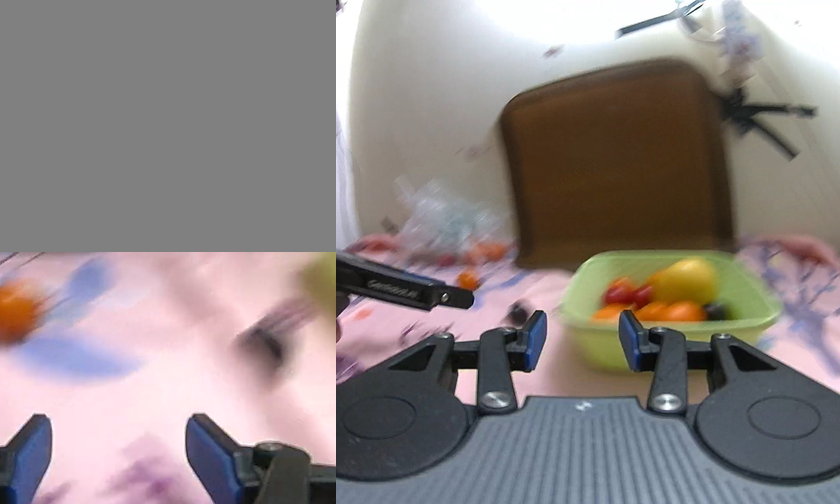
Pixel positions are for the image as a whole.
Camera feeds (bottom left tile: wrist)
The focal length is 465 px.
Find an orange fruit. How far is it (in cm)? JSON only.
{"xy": [12, 308], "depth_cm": 23.5}
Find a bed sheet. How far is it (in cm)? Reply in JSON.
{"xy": [177, 324], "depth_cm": 25.2}
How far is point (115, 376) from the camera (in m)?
0.220
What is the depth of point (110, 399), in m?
0.208
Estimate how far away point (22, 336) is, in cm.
24.4
